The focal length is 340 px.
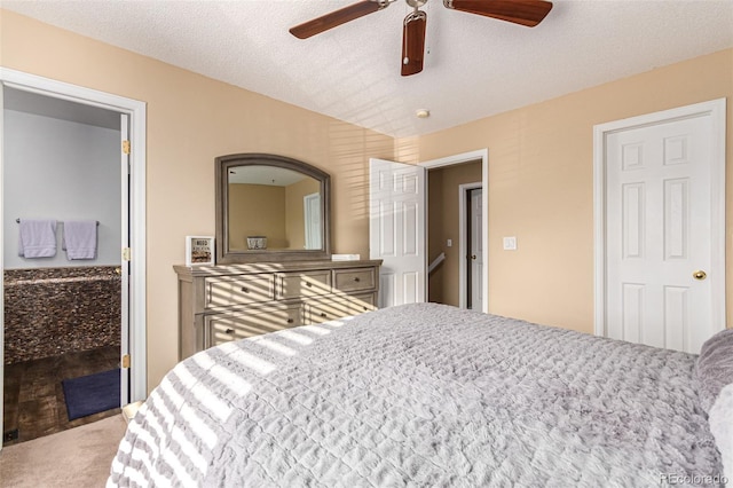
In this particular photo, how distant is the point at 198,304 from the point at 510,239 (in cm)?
282

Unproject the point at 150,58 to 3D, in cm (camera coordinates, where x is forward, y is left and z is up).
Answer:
(240, 154, 132)

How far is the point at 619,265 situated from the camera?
2.76 meters

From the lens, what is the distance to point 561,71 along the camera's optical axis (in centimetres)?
258

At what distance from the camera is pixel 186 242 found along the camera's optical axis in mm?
2545

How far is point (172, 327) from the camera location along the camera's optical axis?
8.18 ft

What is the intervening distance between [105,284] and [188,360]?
3.36m

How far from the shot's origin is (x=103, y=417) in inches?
88.3

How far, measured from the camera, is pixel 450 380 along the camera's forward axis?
37.5 inches

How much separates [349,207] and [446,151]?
1.30 m

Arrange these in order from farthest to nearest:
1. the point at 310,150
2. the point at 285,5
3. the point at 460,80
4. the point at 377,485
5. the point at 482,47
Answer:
the point at 310,150
the point at 460,80
the point at 482,47
the point at 285,5
the point at 377,485

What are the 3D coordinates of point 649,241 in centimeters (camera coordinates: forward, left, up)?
(261, -220, 2)

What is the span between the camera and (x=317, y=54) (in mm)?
2324

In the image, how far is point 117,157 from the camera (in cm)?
391

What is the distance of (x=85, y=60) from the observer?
216cm

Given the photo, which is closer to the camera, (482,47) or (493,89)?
(482,47)

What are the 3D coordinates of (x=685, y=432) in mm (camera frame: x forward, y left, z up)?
(693, -657, -388)

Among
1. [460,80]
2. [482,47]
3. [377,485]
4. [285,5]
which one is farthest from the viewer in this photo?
[460,80]

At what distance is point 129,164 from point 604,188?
11.9ft

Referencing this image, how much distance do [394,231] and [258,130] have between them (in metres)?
1.79

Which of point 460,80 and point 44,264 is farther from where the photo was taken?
point 44,264

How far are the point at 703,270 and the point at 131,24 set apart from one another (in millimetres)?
4118

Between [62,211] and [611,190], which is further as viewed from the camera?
[62,211]
